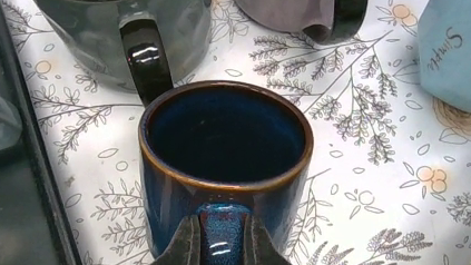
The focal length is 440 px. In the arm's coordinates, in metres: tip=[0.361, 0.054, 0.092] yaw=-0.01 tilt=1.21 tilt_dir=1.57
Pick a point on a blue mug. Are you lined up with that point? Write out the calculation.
Blue mug: at (226, 145)
Going straight down, the gripper lands at: (224, 229)
Gap right in the image: about 0.000 m
Gap up in the image: about 0.043 m
Image right, in the arm's axes = (cos(yaw), sin(yaw)) = (cos(-0.01), sin(-0.01)) = (1.000, -0.010)
Image up, in the arm's axes = (-sin(yaw), cos(yaw)) = (0.010, 1.000)
Move = gap right * image right + gap up * image up = 0.000 * (1.000, -0.010) + 0.043 * (0.010, 1.000) = (0.000, 0.043) m
Target = tip + move = (0.361, 0.054) + (0.000, 0.043) = (0.361, 0.097) m
Length of the move = sqrt(0.000^2 + 0.043^2) = 0.043 m
Lined up (within 0.02 m)? 0.043 >= 0.02, so no
